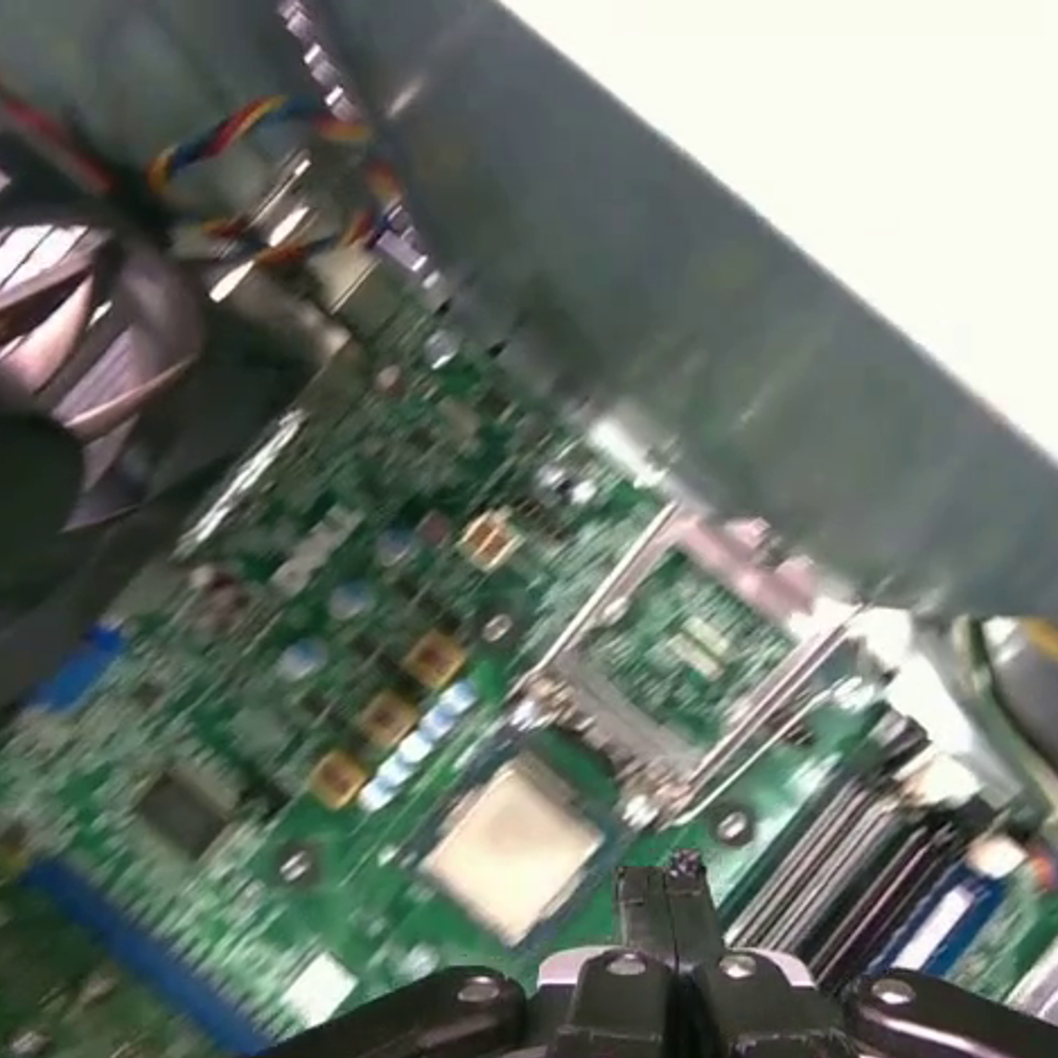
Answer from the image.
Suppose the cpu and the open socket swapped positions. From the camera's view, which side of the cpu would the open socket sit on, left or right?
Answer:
left
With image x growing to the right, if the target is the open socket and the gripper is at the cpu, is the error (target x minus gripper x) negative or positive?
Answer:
positive
